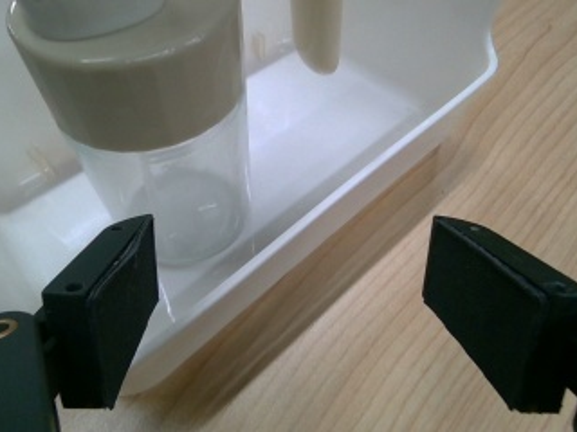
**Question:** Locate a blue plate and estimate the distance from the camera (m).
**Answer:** There isn't a blue plate in this view.

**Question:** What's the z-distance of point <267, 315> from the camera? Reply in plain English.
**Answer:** Point <267, 315> is at a depth of 0.164 meters.

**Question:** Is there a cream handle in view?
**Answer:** Yes.

